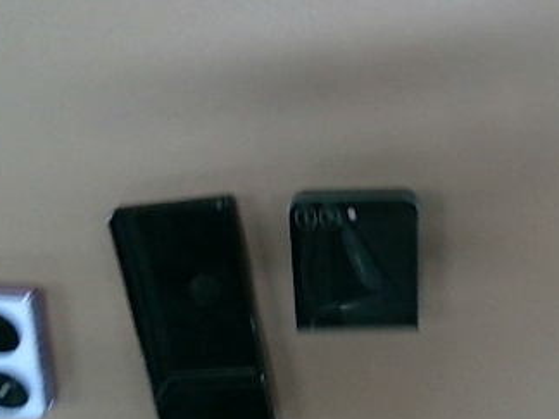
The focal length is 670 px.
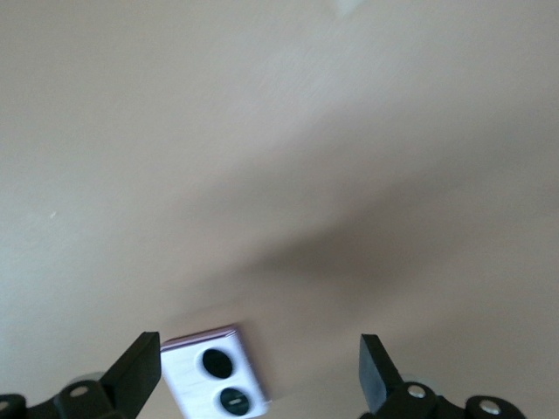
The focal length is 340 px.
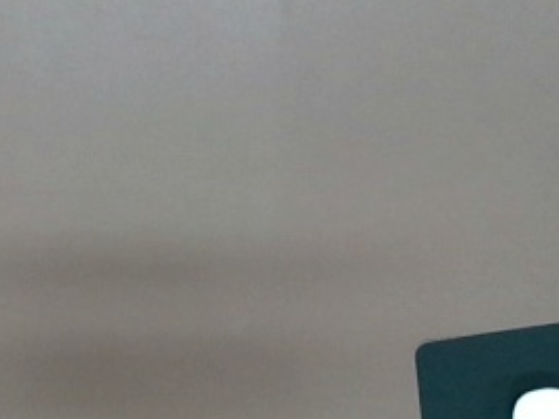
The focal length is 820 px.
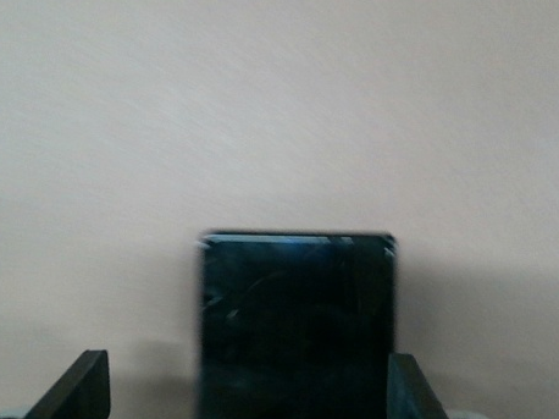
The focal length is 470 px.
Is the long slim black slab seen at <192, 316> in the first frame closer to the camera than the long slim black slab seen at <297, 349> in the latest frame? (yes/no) no
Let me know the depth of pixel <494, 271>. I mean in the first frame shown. 0.384 m
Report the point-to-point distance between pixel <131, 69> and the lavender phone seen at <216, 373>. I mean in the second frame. 0.246 m
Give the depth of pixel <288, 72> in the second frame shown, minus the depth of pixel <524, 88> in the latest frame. 0.052 m
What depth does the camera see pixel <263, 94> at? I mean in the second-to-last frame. 0.606 m
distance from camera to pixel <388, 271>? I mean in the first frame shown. 0.376 m
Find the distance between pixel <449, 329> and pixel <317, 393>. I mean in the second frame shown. 0.125 m
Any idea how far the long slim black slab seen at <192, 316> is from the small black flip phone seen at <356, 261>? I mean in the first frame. 0.106 m
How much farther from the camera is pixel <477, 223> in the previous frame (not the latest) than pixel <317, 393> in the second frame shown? 0.350 m
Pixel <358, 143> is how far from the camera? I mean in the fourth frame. 0.179 m
